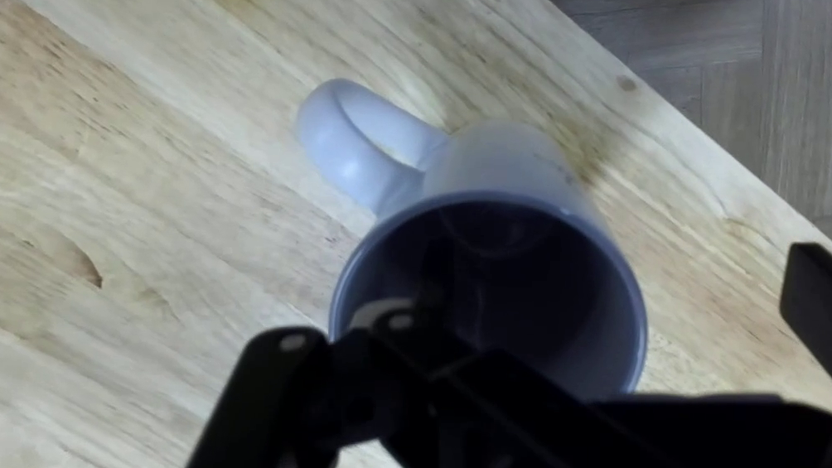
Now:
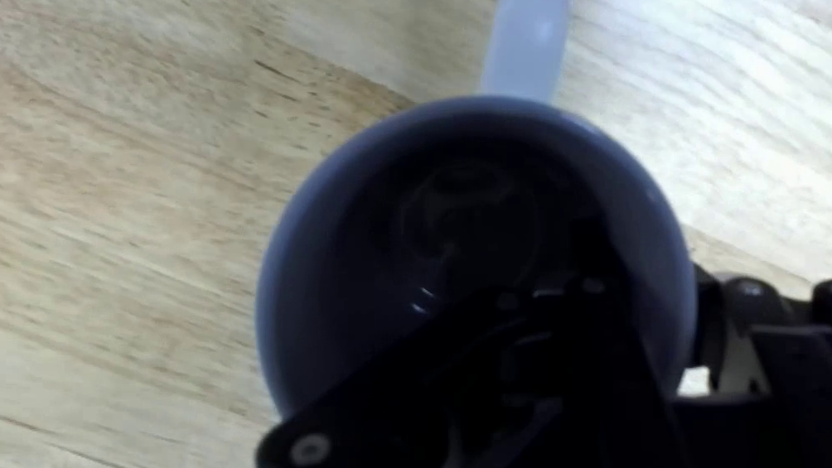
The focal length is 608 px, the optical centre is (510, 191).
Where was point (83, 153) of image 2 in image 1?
out of view
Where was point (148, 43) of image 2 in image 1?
out of view
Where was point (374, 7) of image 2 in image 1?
out of view
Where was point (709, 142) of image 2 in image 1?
hidden
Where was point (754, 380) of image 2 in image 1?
on the gripper
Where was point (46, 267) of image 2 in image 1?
out of view
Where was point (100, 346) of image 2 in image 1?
out of view
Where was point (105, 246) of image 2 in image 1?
out of view
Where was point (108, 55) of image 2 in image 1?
out of view
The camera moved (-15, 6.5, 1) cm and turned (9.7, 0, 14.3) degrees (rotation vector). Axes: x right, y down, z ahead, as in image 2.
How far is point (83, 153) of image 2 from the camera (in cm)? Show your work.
Same point in image 1: out of view, so can't triangulate
Estimated depth ≈ 25.0 cm
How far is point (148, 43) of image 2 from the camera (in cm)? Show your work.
Same point in image 1: out of view, so can't triangulate
Estimated depth ≈ 24.5 cm
